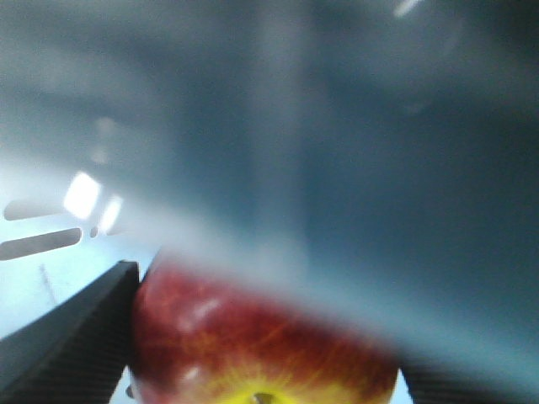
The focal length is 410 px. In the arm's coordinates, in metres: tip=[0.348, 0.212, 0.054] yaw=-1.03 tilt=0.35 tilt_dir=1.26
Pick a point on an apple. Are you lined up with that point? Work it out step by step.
Apple: at (216, 341)
Where the gripper would land: (274, 293)
Offset right in the image ≈ -0.002 m
Offset up in the image ≈ 0.005 m, after correcting for the viewing angle (in raw pixels, the point is below the landing spot)
Image right, in the arm's axes = (cos(yaw), sin(yaw)) = (cos(-1.03), sin(-1.03)) = (0.515, -0.857)
Image up, in the arm's axes = (-sin(yaw), cos(yaw)) = (0.857, 0.515)
Move = offset right × image right + offset up × image up = -0.002 × (0.515, -0.857) + 0.005 × (0.857, 0.515) = (0.003, 0.004) m
Goal = tip + move = (0.348, 0.212) + (0.003, 0.004) = (0.351, 0.216) m
Distance to move = √(0.003² + 0.004²) = 0.005 m
Lined up (within 0.02 m)? 0.005 < 0.02, so yes
